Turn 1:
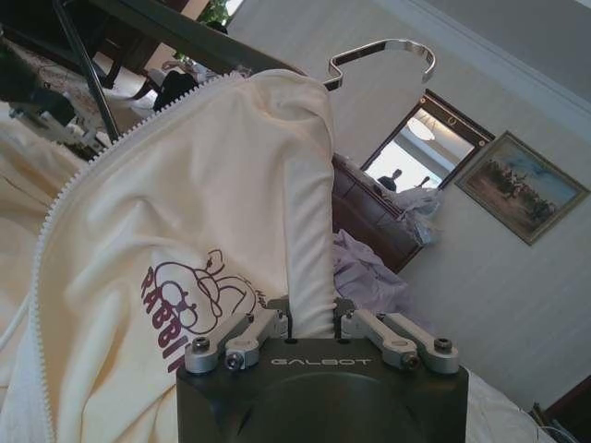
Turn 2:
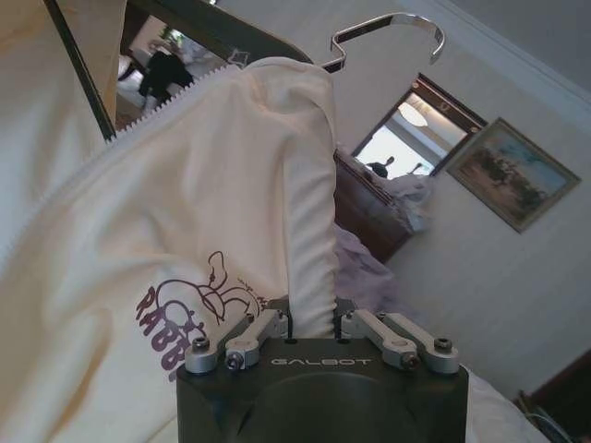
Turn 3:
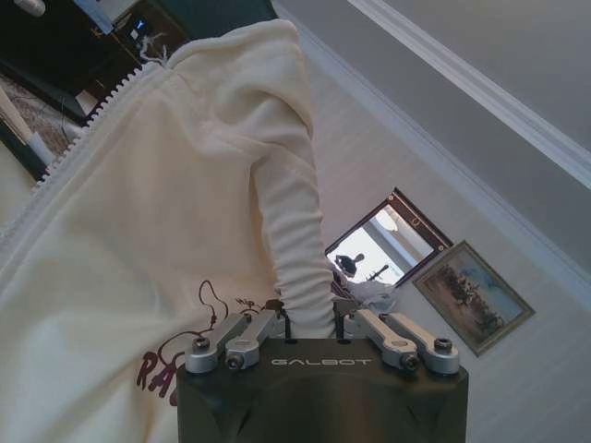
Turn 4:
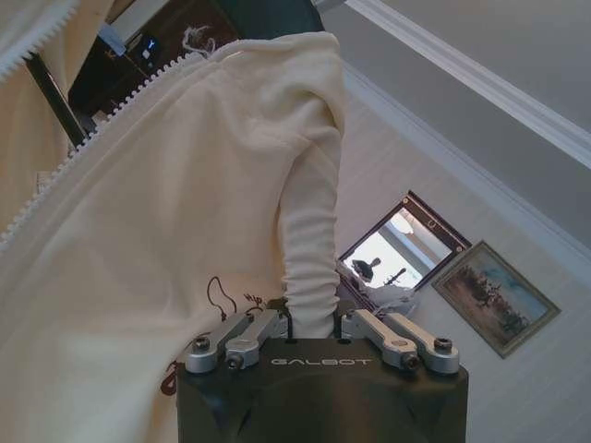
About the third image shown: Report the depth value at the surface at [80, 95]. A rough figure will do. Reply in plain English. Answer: From the lens, the surface at [80, 95] is about 12 ft away.
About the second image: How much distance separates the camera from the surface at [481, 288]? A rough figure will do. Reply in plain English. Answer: The camera's distance to the surface at [481, 288] comes out to 10 ft.
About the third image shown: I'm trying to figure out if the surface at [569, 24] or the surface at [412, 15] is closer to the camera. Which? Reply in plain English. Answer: Between the surface at [569, 24] and the surface at [412, 15], the lens is nearest to the surface at [569, 24].
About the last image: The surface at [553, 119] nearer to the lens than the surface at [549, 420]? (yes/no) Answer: Yes.
